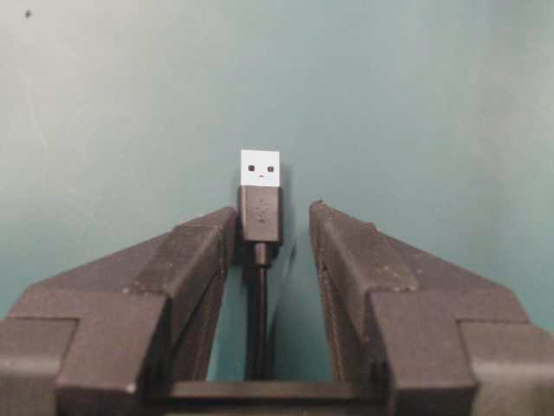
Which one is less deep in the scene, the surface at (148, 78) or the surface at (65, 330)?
the surface at (65, 330)

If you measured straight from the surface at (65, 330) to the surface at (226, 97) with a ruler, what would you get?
9.2 centimeters

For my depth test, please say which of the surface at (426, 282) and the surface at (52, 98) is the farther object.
the surface at (52, 98)

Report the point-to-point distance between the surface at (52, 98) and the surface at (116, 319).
9.2 centimeters

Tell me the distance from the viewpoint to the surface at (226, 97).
15.2 centimeters

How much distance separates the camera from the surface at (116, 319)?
7.8 centimeters

